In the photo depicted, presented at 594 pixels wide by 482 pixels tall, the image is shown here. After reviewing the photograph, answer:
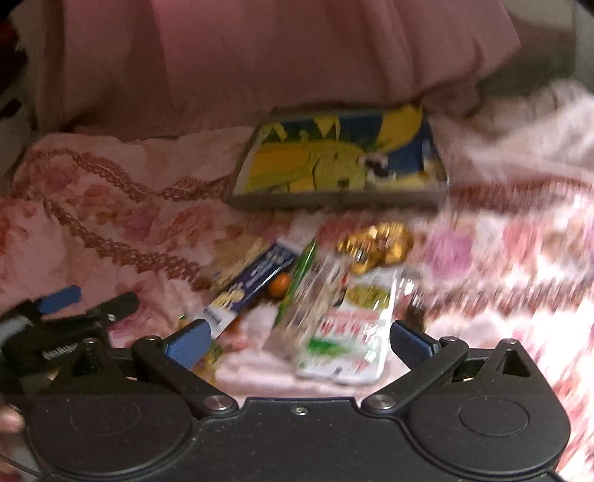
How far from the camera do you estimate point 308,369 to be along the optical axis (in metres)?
0.299

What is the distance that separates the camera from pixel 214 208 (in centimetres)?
47.9

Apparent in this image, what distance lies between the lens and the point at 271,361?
31.0 cm

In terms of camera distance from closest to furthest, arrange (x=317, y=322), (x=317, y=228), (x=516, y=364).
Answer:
(x=516, y=364)
(x=317, y=322)
(x=317, y=228)

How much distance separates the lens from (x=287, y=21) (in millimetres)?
484

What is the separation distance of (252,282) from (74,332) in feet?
0.789

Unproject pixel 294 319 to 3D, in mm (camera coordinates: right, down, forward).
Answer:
(-7, 72, 313)

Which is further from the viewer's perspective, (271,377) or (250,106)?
(250,106)

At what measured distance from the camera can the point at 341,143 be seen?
1.677ft

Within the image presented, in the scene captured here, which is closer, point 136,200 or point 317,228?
point 317,228

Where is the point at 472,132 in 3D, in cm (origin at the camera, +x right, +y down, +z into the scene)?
(36.2, -26.0, 45.6)

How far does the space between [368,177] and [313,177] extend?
0.094 m

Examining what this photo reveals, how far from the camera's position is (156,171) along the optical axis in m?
0.585

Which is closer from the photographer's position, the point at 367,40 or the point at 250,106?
the point at 367,40

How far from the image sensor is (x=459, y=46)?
0.364 meters

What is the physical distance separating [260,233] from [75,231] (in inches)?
16.31

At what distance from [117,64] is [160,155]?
0.405m

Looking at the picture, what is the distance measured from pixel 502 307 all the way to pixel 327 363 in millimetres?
231

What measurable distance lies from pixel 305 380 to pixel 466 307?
0.710 ft

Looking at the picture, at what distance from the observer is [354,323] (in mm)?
320

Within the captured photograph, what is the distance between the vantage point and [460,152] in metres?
0.373

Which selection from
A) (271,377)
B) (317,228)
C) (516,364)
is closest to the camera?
(516,364)

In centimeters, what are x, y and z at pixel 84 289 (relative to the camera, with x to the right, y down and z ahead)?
(-44.1, 6.9, 44.1)
